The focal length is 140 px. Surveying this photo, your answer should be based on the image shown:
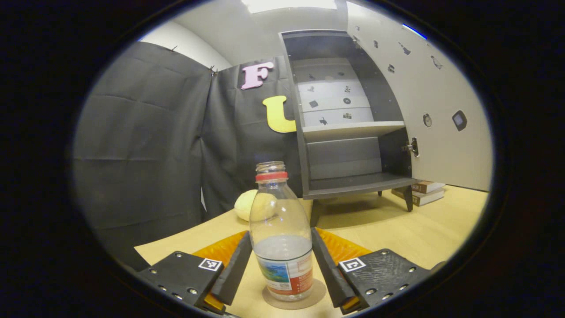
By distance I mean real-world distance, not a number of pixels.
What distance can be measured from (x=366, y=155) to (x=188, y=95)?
132.8 cm

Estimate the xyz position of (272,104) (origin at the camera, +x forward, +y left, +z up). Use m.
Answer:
(0.910, 0.063, 0.445)

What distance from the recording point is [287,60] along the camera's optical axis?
413 mm

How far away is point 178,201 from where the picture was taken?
71.5cm

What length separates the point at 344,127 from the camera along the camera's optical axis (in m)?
0.387

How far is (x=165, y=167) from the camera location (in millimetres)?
667

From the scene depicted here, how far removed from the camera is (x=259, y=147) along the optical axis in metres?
0.920

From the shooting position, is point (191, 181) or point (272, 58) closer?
point (191, 181)

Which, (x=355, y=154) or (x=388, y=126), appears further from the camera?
(x=355, y=154)

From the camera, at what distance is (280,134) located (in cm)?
88.7

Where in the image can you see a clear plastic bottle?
(281, 234)

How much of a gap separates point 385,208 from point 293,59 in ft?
3.526

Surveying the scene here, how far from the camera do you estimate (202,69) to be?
0.950 m

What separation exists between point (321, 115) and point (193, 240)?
32.94 inches

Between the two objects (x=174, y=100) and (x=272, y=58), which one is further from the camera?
(x=272, y=58)

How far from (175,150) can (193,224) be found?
607mm

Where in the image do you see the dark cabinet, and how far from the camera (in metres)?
[353,128], 0.390 metres

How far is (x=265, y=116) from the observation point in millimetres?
917

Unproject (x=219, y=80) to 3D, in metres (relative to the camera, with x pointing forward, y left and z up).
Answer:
(1.029, 0.582, 0.853)

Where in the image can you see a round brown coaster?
(318, 295)
